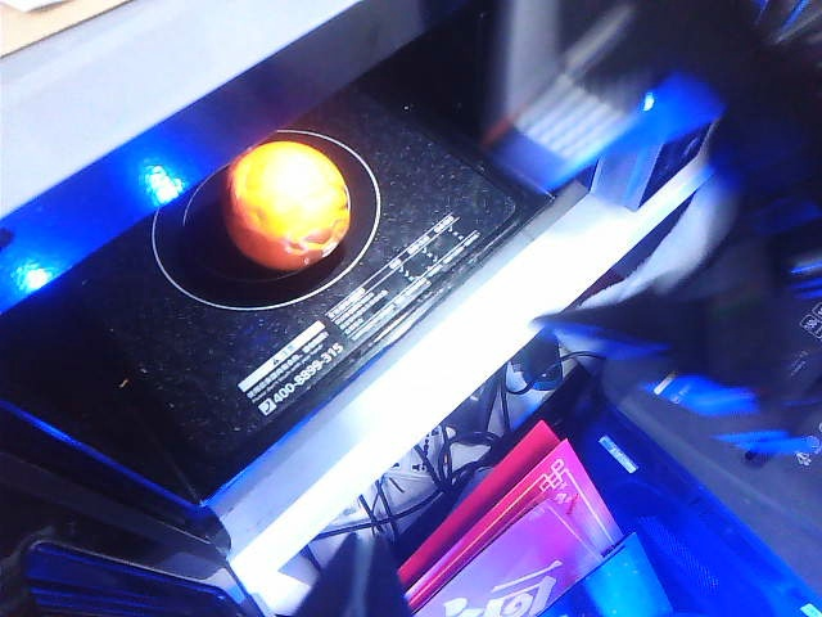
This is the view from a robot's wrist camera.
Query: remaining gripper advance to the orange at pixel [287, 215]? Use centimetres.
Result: Approximately 25 centimetres.
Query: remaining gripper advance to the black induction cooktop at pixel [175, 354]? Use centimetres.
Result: Approximately 24 centimetres.
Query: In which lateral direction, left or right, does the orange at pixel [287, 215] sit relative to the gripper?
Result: Left for the orange at pixel [287, 215].
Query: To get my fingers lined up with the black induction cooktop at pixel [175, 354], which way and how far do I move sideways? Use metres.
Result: Probably 0.14 metres to the left.
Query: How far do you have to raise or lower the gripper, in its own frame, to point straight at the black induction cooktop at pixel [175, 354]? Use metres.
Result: The gripper should go 0.12 metres down.
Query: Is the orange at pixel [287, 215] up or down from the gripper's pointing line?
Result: It's down.
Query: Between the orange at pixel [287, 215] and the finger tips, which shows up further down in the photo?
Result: In the photo, the finger tips appear further down.
